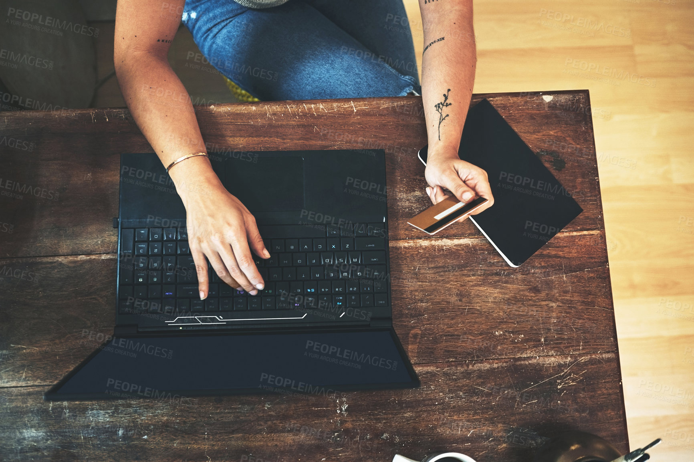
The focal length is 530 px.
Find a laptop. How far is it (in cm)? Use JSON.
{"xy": [269, 325], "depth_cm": 61.1}
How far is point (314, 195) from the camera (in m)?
0.644
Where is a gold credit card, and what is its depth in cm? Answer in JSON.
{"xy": [443, 214], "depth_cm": 61.0}
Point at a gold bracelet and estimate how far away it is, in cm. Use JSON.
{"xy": [184, 159], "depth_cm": 62.6}
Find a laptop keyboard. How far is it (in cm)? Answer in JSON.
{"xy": [283, 273], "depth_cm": 62.3}
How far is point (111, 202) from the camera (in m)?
0.647
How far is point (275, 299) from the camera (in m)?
0.616
